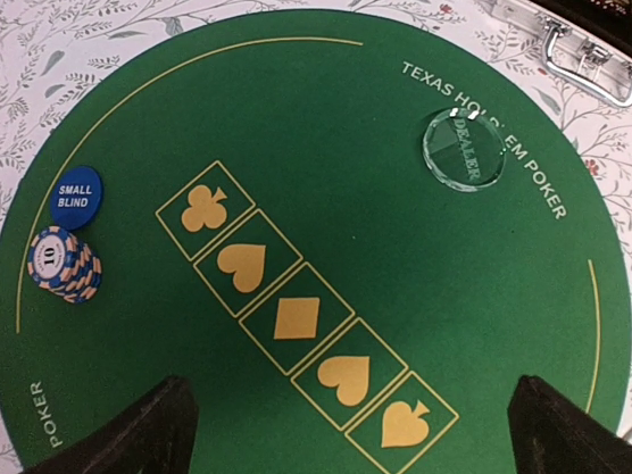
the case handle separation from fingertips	32.9 centimeters
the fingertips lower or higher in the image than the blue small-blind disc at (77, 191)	lower
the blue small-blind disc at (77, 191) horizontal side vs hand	left
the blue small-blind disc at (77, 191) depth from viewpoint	22.9 centimeters
